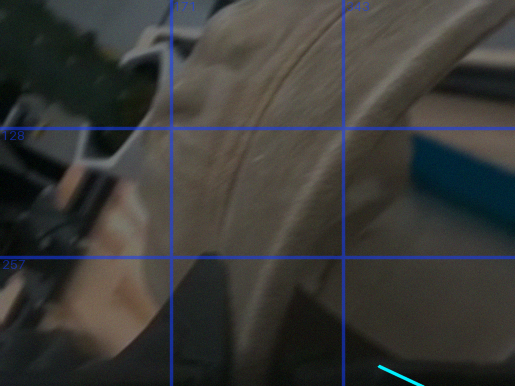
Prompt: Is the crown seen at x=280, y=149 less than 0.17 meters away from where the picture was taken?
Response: yes

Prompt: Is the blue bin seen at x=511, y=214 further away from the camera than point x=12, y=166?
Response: no

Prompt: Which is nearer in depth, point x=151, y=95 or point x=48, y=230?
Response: The nearer to the camera, of point x=151, y=95 and point x=48, y=230, is point x=151, y=95.

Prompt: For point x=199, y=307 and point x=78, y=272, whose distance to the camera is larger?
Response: Checking point x=199, y=307 against point x=78, y=272, the farther from the camera turns out to be point x=78, y=272.

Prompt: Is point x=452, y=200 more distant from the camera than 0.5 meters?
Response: no

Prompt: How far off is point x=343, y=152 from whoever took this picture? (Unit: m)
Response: The distance between the lens and point x=343, y=152 is 0.077 meters.

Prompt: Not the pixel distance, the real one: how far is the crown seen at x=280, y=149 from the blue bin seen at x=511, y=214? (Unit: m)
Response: A string stretched from the crown seen at x=280, y=149 to the blue bin seen at x=511, y=214 would measure 0.236 meters.

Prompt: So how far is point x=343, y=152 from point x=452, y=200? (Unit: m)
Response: From point x=343, y=152 to point x=452, y=200 it is 0.254 meters.

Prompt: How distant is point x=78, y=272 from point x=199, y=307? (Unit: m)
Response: Measured point to point, point x=199, y=307 and point x=78, y=272 are 0.612 meters apart.

